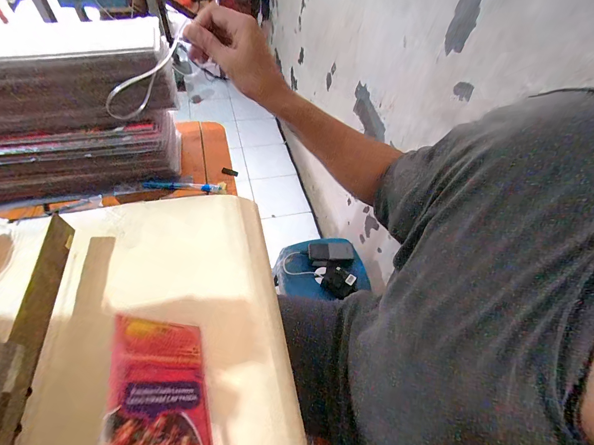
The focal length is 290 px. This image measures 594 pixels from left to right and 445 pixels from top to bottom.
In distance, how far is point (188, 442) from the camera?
0.873 ft

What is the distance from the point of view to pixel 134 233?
440 millimetres

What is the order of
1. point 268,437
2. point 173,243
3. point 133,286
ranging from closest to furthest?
point 268,437 → point 133,286 → point 173,243

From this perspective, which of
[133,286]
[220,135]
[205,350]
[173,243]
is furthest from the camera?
[220,135]

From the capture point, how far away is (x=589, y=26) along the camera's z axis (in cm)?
36.8

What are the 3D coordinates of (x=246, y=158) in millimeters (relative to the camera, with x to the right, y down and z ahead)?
(-328, -414, 1854)

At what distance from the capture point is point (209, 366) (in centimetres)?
32.9

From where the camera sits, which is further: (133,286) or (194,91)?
(194,91)

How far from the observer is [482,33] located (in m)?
0.525

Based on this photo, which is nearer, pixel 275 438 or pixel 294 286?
pixel 275 438

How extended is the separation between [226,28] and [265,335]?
1.282ft

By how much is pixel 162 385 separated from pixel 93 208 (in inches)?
12.31

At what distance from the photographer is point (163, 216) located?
1.505ft

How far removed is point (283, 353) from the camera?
362 mm

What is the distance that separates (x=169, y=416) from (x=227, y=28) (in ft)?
1.424

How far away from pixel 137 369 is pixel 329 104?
1.183 metres

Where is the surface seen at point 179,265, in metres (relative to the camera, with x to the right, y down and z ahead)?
(-0.177, 0.064, 0.430)

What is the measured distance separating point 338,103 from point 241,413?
1117 millimetres

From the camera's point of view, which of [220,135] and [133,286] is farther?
[220,135]

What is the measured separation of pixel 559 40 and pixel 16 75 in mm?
711

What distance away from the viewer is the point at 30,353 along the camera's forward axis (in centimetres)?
28.0

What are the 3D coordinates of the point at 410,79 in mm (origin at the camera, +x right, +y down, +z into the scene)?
(370, -468, 937)

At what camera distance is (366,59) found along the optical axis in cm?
81.6
